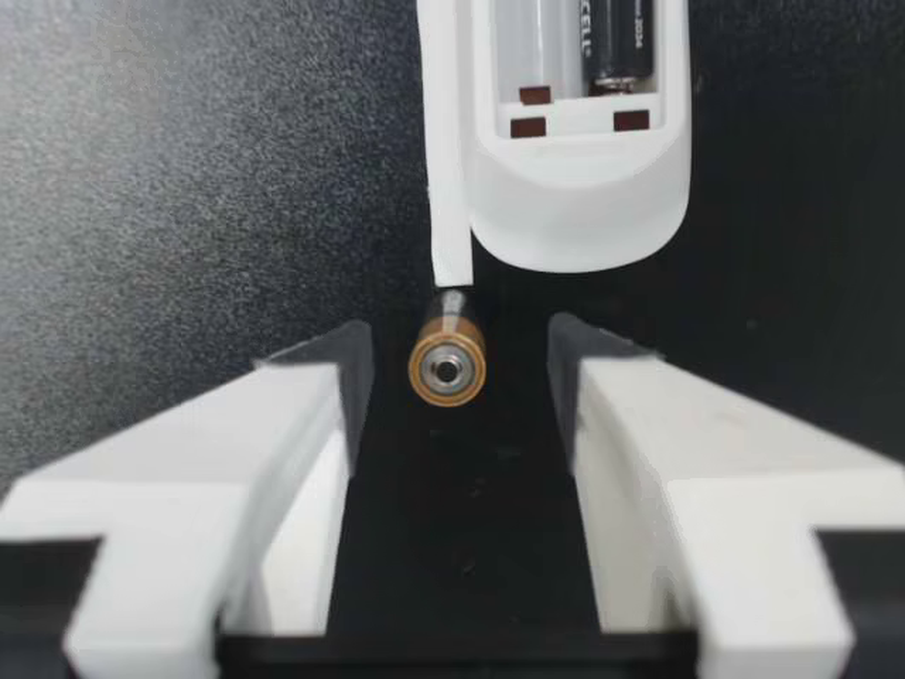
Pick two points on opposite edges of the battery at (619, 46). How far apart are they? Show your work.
True size ≈ 1.3 cm
Endpoints: (581, 46), (652, 46)
Size in the image = 652 − 581 = 71 px
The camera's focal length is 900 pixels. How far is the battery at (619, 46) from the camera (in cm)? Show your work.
Distance from the camera = focal length × true size / size in the image = 900 × 1.3 / 71 = 16.5 cm
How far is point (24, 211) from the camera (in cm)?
20.2
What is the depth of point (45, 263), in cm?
20.5
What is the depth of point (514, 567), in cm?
21.7
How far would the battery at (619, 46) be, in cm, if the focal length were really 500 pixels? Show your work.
Distance from the camera = focal length × true size / size in the image = 500 × 1.3 / 71 = 9.2 cm
